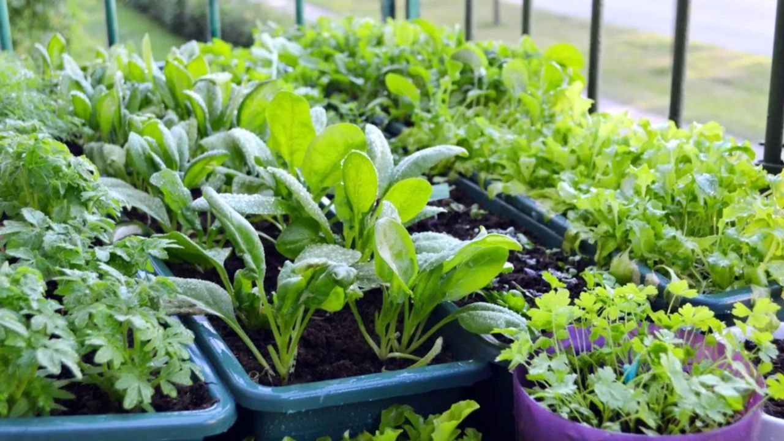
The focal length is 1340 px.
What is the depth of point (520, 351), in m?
0.93
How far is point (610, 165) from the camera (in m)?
1.26
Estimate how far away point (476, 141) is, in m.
1.40
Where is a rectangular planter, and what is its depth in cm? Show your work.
Position in the image: (337, 393)
Edge pixels: (229, 388), (487, 376)
Size in pixels = sqrt((487 - 229)**2 + (388 - 376)**2) = 258 px
Actual size ~ 19.0 cm
Depth = focal length * actual size / size in pixels = 1340 * 19.0 / 258 = 98.7 cm
